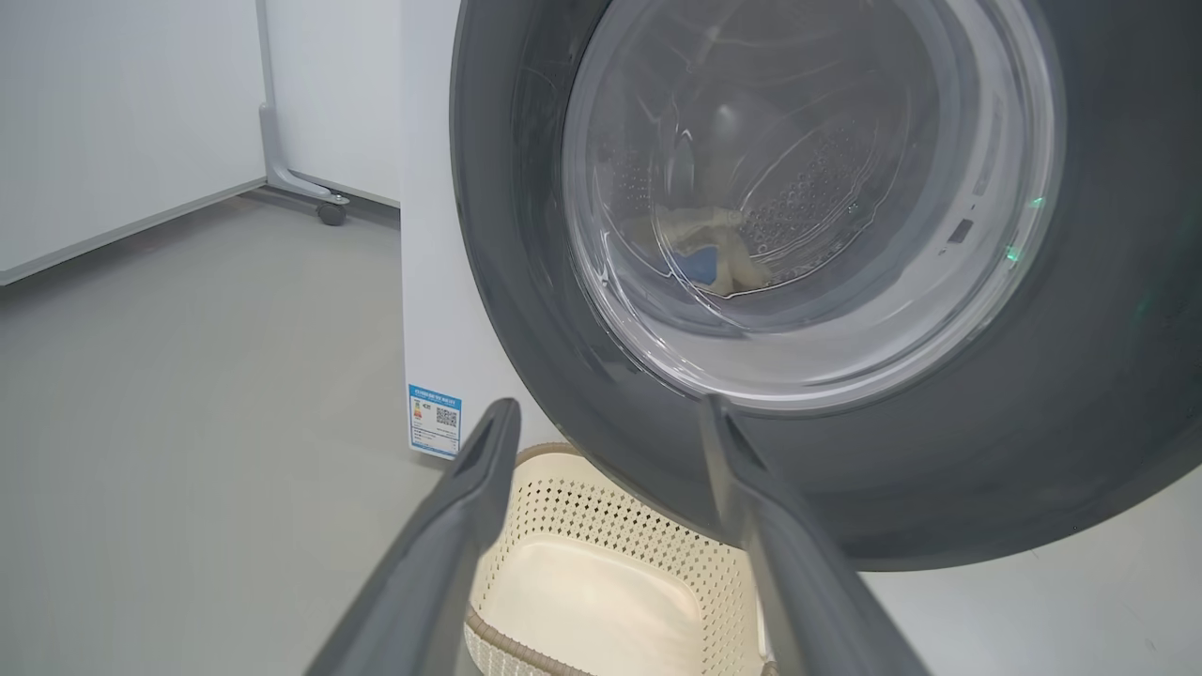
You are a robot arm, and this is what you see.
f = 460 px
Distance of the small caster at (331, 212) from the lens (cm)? approximately 96.3 centimetres
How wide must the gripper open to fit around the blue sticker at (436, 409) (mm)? approximately 57 millimetres
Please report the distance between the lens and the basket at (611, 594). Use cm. approximately 51.7 centimetres
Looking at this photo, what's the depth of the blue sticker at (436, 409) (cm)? approximately 50.5 centimetres
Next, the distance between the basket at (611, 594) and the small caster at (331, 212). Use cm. approximately 94.3 centimetres
